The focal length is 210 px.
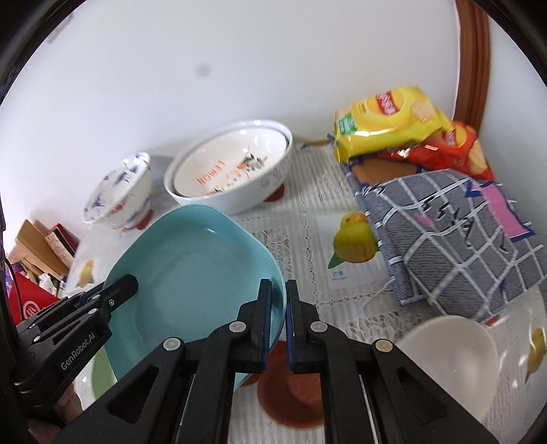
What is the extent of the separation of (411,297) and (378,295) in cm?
3.7

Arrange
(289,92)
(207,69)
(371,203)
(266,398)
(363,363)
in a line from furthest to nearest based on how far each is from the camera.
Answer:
(289,92) → (207,69) → (371,203) → (266,398) → (363,363)

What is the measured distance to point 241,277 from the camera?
0.477 feet

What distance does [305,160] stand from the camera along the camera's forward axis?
1.117 ft

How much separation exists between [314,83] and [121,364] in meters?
0.453

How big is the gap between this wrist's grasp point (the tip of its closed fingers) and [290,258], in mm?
108

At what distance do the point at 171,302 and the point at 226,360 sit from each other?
11.3cm

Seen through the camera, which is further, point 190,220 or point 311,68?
point 311,68

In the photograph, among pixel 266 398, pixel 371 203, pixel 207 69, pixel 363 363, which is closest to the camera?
pixel 363 363

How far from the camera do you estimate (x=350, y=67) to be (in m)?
0.272

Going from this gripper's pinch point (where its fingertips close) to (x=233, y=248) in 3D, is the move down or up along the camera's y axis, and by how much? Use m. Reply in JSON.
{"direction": "up", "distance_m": 0.025}

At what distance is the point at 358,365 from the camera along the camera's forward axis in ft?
0.203

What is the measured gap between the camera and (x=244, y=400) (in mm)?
152

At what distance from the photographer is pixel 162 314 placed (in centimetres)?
14.2

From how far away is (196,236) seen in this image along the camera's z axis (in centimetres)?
16.6

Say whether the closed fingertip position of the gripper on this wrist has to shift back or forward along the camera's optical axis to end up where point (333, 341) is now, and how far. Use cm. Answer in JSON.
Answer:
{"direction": "back", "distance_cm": 6.1}

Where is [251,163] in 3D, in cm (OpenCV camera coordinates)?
(-4.4, -11.6, 33.8)

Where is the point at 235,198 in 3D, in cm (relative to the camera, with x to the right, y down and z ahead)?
(-4.9, -3.9, 23.7)

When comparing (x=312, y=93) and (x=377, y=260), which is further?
(x=312, y=93)

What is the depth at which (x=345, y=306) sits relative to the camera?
192 mm

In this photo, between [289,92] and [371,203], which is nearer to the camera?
[371,203]

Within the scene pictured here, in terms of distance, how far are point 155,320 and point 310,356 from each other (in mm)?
136

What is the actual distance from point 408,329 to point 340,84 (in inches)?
15.31

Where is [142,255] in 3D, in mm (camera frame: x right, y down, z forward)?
(-119, 20, 156)

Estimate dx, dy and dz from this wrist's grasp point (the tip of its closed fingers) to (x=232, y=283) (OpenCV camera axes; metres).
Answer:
(-0.034, 0.000, 0.017)

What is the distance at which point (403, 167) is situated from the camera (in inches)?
10.86

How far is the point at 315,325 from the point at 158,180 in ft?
1.545
